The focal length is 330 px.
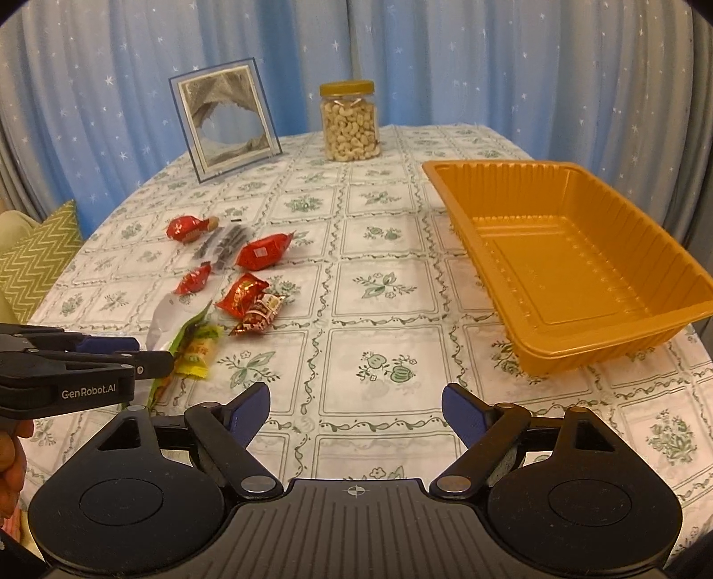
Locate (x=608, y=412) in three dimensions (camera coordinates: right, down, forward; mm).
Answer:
(167, 68, 165)

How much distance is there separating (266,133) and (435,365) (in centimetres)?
54.6

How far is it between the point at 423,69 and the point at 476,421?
2.858 feet

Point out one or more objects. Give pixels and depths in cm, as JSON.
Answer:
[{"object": "orange plastic tray", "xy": [579, 339], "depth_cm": 14.0}, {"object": "cashew jar", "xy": [350, 121], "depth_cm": 48.3}, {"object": "table", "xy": [392, 285], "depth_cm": 28.2}]

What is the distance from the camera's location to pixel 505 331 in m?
0.23

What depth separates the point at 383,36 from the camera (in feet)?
2.00

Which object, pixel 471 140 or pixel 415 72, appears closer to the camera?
pixel 471 140

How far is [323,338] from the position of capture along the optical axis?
9.65 inches

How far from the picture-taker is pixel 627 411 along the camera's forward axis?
0.16m

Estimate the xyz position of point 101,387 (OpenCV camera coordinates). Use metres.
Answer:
(-0.121, 0.038, 0.122)

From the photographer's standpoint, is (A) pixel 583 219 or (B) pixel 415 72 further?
(B) pixel 415 72

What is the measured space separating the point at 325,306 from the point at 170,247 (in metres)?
0.26

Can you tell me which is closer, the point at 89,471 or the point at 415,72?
the point at 89,471

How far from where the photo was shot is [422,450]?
6.88 inches

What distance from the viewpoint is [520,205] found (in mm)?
343

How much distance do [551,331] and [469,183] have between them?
191 mm

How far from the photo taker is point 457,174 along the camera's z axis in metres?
0.33

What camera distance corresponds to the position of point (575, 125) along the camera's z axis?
0.67 meters
